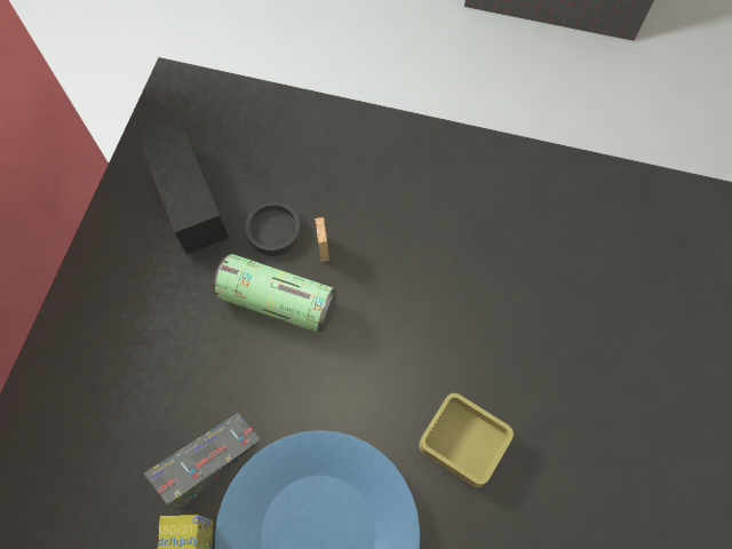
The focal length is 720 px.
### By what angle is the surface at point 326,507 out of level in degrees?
0°

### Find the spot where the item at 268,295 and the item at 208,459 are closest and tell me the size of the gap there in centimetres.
11.2cm

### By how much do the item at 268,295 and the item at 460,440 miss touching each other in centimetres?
15.5cm

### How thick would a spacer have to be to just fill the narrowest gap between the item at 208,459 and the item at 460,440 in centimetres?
17.2cm

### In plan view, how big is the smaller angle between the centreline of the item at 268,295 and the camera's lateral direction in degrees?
20°

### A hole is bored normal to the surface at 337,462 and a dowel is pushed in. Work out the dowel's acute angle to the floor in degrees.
70°

